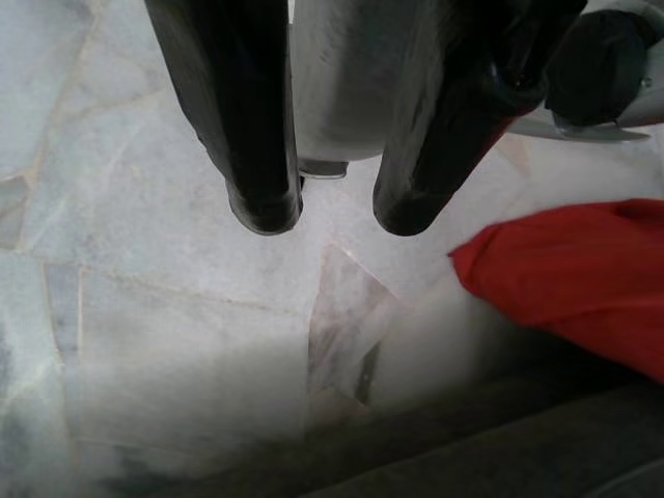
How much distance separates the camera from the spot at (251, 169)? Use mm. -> 66 millimetres
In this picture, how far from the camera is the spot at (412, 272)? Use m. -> 0.668 metres
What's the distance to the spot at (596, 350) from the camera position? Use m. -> 0.463 metres
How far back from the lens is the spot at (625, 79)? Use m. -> 0.279 metres
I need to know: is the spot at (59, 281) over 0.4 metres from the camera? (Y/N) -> Y
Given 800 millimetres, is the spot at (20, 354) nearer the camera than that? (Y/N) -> Y
